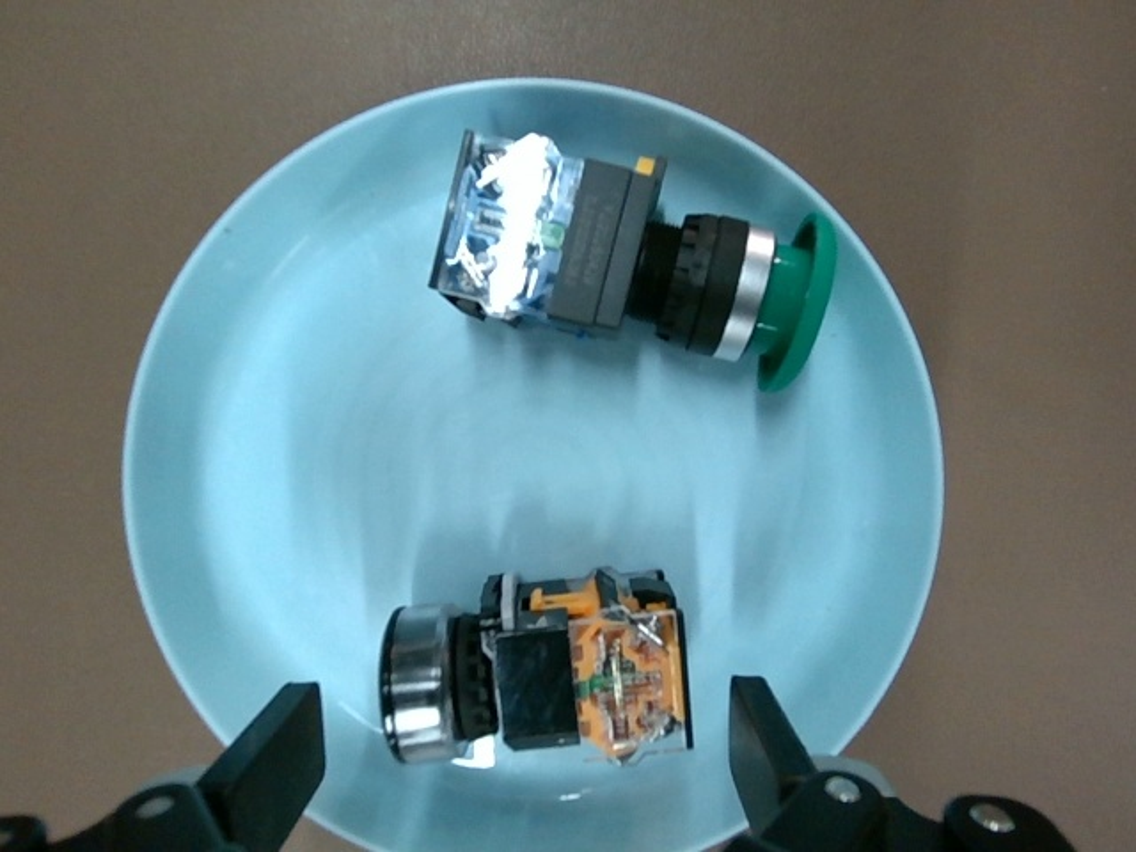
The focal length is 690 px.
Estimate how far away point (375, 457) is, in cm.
17.1
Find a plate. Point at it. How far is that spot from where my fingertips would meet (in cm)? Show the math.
Where the fingertips would meet: at (530, 693), depth ~ 16.4 cm
Plate: at (352, 451), depth ~ 17.1 cm
Ahead = object depth - fingertip depth = 17.1 - 16.4 = 0.7 cm
Right of the fingertips ~ -4.5 cm
Down from the fingertips ~ -5.8 cm
Distance = sqrt(ahead**2 + right**2 + down**2) = sqrt(0.7**2 + (-4.5)**2 + (-5.8)**2) = 7.4 cm
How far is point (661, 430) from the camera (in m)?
0.17
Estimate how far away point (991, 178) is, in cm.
16.4
